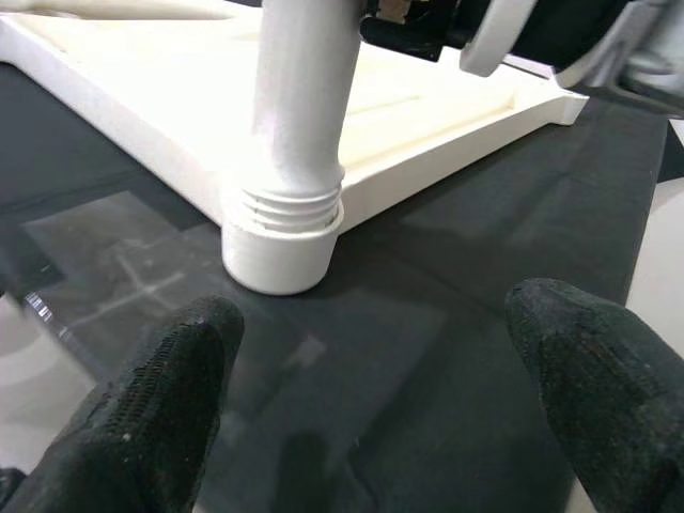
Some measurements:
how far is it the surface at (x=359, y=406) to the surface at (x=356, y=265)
They're about 85mm apart.
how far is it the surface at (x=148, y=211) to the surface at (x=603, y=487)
They're about 229mm apart.
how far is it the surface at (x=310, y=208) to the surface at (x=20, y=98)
They're about 261mm apart.
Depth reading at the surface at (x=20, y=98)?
It's about 299mm away.
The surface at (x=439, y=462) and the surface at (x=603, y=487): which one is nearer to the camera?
It looks like the surface at (x=603, y=487) is nearer.
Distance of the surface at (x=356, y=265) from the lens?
231mm.
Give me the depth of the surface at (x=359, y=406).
Approximately 164mm.
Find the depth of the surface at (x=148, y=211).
The surface at (x=148, y=211) sits about 231mm away.
